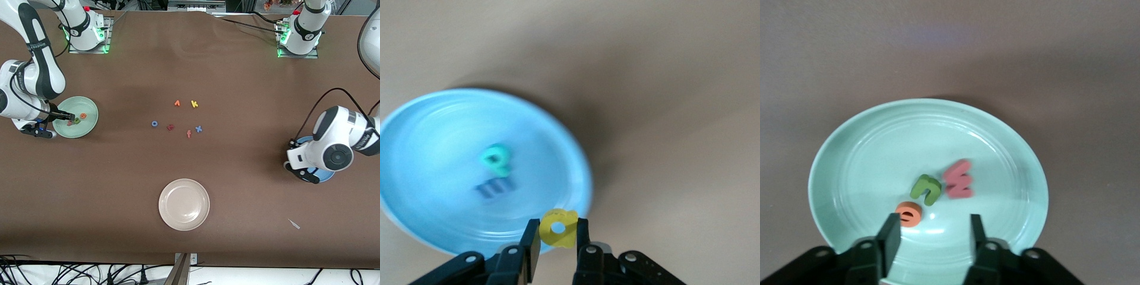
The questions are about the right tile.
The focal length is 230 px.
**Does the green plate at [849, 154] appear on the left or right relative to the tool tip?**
left

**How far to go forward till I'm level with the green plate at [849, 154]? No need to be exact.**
33 mm

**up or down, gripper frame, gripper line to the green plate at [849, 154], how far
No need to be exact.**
47 mm up

